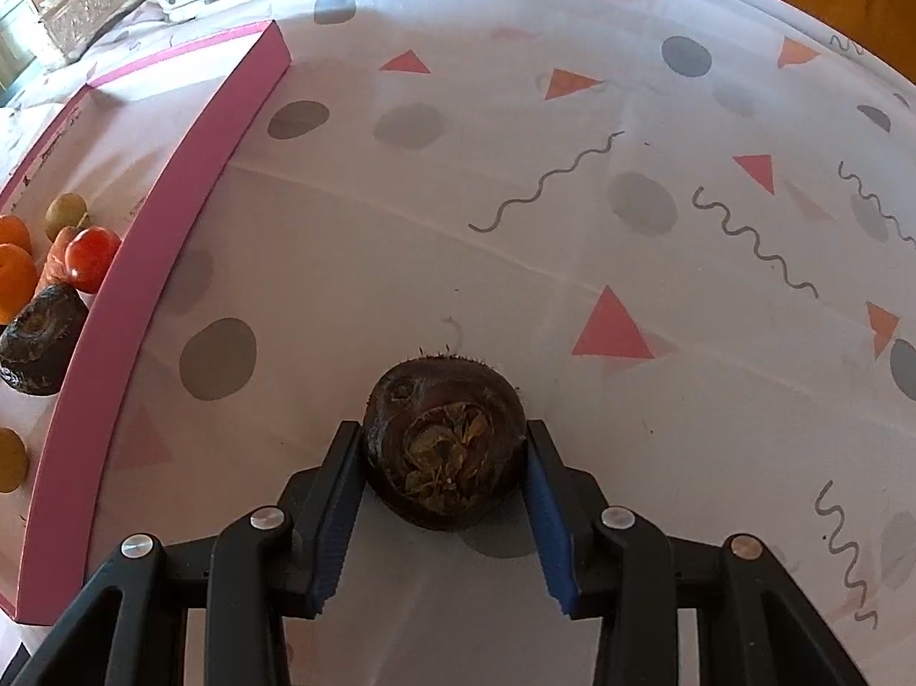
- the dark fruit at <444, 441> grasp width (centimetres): 3.9
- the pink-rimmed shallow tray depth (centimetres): 20.7
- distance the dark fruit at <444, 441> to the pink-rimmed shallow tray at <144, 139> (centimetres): 24.4
